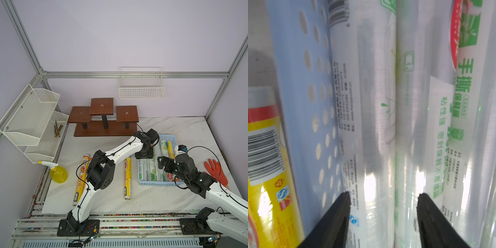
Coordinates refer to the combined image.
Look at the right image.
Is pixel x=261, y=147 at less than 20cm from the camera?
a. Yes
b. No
a
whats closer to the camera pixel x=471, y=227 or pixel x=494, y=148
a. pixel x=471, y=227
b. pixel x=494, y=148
b
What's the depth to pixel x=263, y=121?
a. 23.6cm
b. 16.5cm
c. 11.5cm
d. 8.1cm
c
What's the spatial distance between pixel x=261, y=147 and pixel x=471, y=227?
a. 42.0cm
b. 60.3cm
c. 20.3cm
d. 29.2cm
c
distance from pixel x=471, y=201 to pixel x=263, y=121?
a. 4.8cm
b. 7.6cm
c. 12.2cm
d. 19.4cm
d
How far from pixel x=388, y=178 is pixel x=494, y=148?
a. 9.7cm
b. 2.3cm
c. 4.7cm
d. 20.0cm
a
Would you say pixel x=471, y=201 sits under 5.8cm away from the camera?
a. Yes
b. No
b
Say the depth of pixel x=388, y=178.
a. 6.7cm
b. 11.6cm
b
